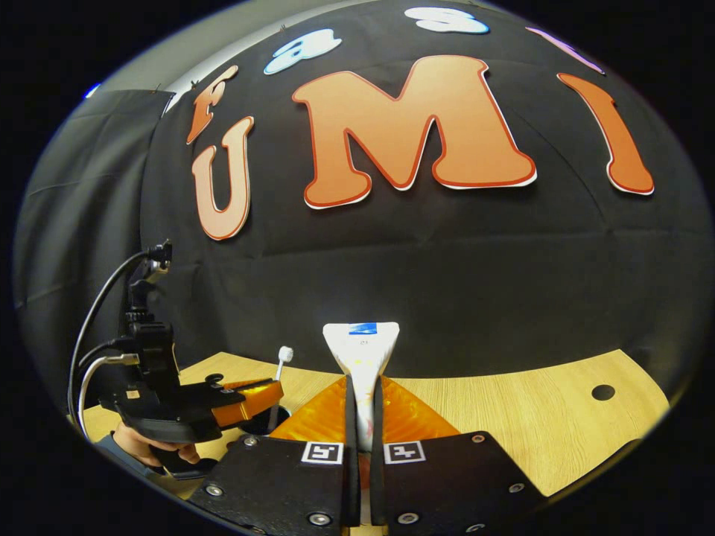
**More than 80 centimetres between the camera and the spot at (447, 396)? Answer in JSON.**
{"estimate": false}

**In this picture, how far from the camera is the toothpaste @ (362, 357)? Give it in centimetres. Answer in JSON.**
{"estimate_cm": 13.3}

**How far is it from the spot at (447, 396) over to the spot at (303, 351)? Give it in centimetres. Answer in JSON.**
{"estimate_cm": 30.6}

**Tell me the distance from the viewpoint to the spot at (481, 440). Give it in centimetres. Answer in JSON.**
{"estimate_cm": 5.4}

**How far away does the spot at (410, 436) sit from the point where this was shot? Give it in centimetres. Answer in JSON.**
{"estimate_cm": 7.0}

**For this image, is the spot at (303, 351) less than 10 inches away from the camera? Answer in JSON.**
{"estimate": false}

